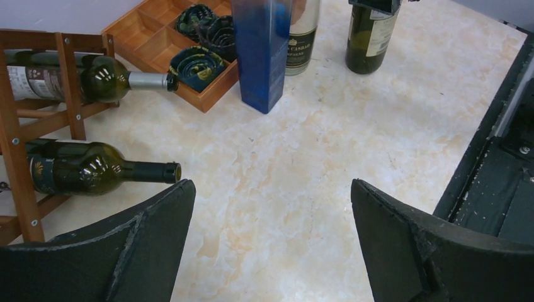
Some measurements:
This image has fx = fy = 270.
**Question:** Suppose a robot must pull the green wine bottle at (77,167), not push it, so it lines up with the image centre. Which side of the green wine bottle at (77,167) should the gripper hold, left or right?
**Answer:** Right

**Question:** Is the horizontal gap from the green wine bottle at (77,167) to the left edge bigger than half the image width?
**Answer:** No

